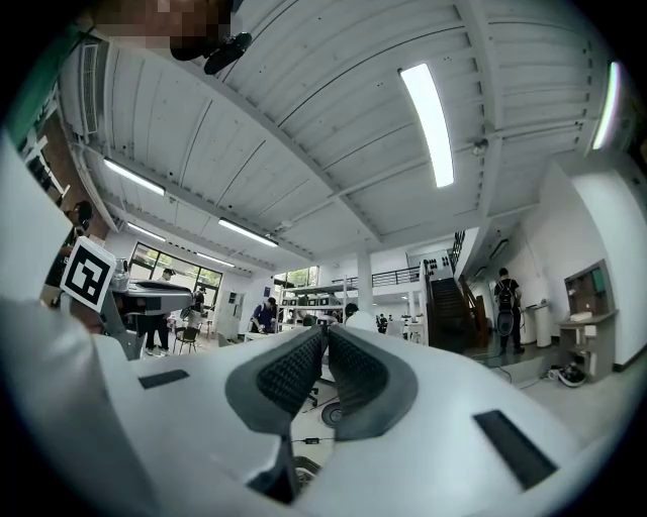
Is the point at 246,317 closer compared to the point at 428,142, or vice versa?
the point at 428,142

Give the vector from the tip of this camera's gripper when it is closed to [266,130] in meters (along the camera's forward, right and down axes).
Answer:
(1.052, -0.562, -1.203)

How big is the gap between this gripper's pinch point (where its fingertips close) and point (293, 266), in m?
4.808

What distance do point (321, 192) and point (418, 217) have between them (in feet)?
5.796

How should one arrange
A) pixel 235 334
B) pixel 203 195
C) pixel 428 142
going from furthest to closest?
pixel 235 334
pixel 203 195
pixel 428 142

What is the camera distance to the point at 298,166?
1.542m

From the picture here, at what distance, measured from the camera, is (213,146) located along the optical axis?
4.573ft

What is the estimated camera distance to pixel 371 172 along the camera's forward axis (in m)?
1.767

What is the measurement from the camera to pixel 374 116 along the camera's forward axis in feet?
3.745

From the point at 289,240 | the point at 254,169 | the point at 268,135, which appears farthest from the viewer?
the point at 289,240

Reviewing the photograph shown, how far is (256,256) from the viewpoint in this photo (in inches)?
187.73

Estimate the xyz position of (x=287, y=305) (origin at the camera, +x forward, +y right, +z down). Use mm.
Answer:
(3616, -973, 1304)

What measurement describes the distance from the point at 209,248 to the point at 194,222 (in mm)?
1095

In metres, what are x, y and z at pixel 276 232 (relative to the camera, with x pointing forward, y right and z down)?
(3.282, -1.117, -0.448)

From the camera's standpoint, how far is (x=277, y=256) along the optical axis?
4652 mm

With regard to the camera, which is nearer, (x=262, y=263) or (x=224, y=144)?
(x=224, y=144)

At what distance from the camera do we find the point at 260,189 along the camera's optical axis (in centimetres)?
211.1

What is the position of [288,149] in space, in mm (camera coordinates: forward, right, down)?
(1358, -388, -1045)

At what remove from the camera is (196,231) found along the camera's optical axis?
3355 mm

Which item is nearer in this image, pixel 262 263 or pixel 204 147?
pixel 204 147

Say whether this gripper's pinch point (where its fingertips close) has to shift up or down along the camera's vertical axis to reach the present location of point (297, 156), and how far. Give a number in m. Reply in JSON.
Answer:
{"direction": "up", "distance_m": 1.071}

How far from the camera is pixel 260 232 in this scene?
3185mm

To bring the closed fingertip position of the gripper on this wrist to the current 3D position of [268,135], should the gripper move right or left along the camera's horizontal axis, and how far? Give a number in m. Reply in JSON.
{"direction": "left", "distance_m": 0.556}

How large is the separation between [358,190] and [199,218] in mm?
3369

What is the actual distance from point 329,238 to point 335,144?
215.5 centimetres

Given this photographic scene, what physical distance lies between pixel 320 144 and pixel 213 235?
3652 mm

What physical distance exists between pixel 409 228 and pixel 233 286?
629.6 cm
